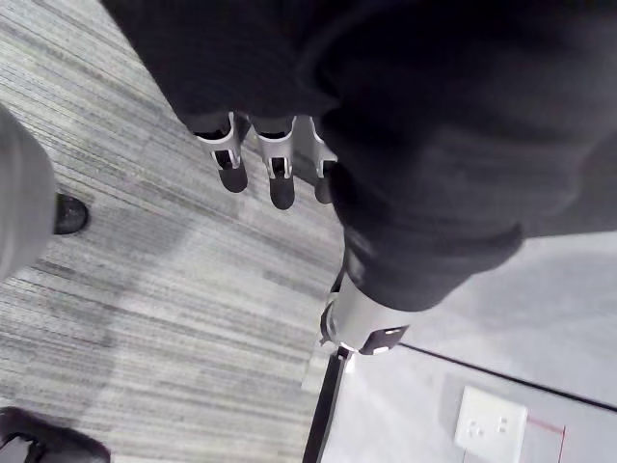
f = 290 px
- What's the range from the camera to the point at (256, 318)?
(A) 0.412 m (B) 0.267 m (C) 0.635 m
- C
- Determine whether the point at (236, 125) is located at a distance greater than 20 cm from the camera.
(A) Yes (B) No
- B
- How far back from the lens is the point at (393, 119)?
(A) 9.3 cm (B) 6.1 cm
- B
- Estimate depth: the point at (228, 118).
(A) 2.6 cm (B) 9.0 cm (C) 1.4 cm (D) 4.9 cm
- B
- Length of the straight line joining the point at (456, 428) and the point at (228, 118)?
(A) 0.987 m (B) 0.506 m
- B
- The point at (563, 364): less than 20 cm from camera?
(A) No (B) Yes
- A
